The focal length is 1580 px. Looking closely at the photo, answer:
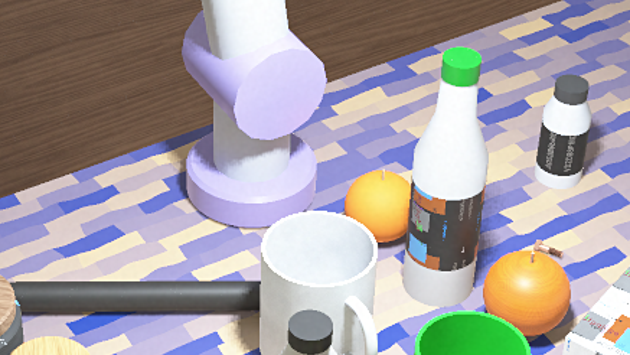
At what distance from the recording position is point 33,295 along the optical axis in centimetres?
129.7

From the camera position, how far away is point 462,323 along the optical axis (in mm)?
1193

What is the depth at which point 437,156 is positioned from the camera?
1253 millimetres

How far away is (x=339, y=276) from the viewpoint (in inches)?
51.23

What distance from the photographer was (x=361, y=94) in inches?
62.30

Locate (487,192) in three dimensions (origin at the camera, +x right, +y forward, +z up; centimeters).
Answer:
(15.9, 146.4, -1.4)

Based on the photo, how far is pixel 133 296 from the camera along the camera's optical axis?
130.2 centimetres

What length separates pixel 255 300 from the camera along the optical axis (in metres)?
1.309

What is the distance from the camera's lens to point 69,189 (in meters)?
1.444

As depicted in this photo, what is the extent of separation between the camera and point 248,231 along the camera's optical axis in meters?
1.407
